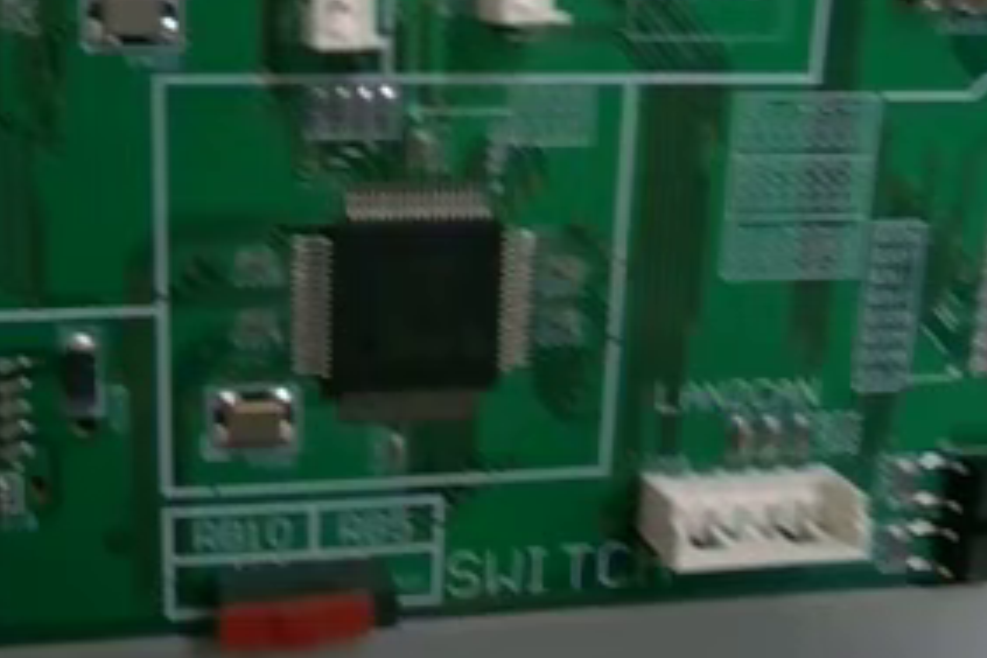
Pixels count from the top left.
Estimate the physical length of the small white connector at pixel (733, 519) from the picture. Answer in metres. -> 0.013
